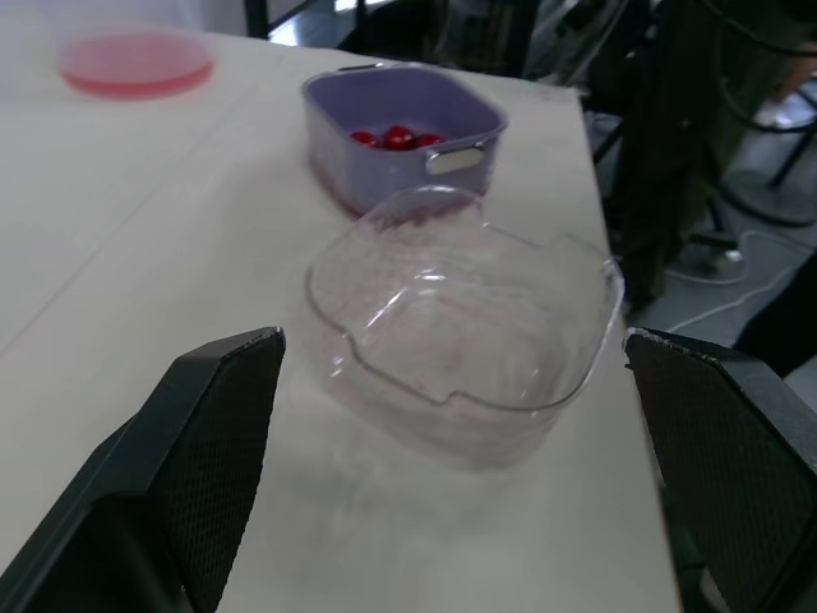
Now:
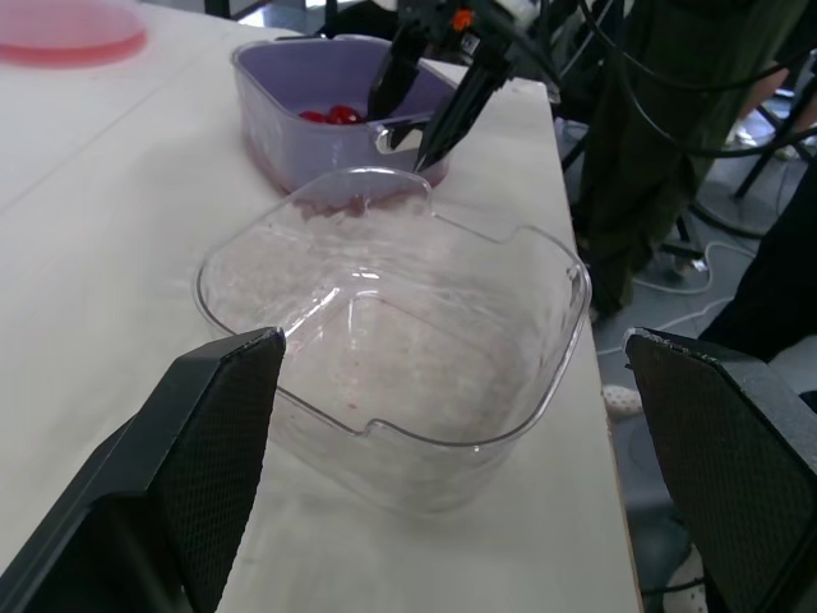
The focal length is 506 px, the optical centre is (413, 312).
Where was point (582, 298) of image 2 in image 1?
[616, 294]
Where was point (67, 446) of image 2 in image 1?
hidden
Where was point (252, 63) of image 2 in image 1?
[319, 94]
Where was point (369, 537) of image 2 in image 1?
[446, 486]
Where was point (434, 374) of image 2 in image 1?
[489, 359]
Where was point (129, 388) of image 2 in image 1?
hidden
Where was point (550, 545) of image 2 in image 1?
[592, 494]
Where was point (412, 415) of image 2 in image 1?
[473, 392]
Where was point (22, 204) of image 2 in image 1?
[137, 224]
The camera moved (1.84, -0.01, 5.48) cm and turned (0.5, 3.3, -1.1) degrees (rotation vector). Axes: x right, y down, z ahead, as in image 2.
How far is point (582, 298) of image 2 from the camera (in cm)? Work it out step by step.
Same point in image 1: (616, 294)
Lens distortion: small
Without the rotation = (616, 294) rotated by (-0.5, -3.3, 1.1) degrees = (583, 302)
Shift in y = 302 - 298 = 4 px, too small to triangulate
Depth ~ 26.7 cm
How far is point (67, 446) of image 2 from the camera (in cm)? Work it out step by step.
Same point in image 1: hidden, so can't triangulate
Depth ~ 21.3 cm
